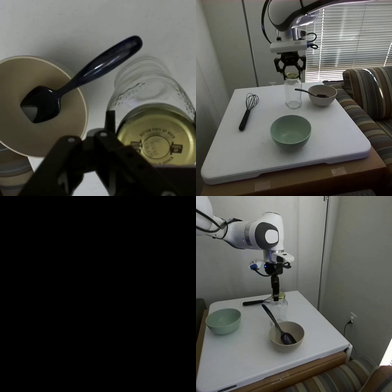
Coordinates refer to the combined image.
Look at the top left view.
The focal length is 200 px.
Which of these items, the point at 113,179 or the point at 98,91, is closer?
the point at 113,179

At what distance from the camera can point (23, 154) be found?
303 millimetres

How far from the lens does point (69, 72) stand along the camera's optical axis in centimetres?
26.9

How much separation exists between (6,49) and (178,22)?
26.0cm

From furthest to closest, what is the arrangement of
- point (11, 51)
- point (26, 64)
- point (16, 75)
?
point (11, 51) > point (16, 75) > point (26, 64)

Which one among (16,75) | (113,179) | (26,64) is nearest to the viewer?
(113,179)

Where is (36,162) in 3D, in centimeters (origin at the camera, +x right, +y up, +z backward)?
(-11.5, -12.2, -39.3)

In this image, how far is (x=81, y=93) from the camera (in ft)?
0.839

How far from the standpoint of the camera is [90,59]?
306 millimetres

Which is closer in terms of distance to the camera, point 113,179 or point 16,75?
point 113,179

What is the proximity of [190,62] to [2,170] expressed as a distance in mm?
461

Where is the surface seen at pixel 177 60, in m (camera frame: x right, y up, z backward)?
(0.117, 0.056, -0.284)

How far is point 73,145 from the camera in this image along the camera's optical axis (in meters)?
0.110

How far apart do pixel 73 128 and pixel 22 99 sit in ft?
0.323

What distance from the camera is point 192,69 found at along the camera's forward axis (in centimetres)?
28.6

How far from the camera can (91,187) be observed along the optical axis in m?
0.396

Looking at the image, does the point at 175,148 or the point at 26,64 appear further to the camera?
the point at 26,64

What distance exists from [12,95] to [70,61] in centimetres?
10.3

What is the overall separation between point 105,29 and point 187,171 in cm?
24.1

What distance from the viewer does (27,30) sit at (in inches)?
12.13

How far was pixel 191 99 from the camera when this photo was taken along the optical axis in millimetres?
302

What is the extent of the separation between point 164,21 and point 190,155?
19.8 cm

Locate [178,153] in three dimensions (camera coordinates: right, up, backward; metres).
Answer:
(0.060, -0.041, -0.144)
